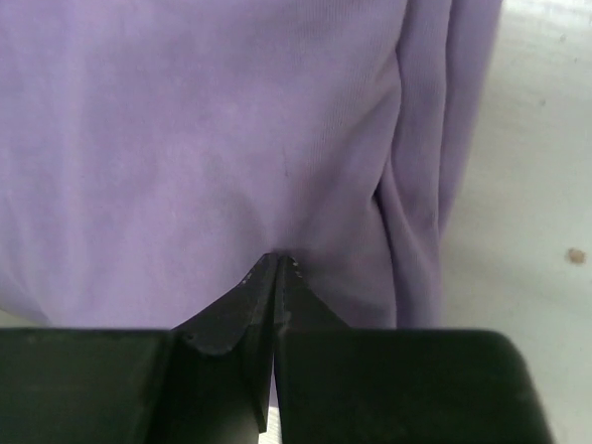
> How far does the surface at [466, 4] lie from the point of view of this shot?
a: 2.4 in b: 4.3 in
b
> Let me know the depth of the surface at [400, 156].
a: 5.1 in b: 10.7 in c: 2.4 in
a
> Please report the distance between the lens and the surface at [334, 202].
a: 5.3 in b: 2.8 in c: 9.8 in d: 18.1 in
a
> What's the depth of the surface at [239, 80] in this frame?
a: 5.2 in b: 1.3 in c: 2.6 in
a
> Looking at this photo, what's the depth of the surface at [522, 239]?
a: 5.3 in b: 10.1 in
a
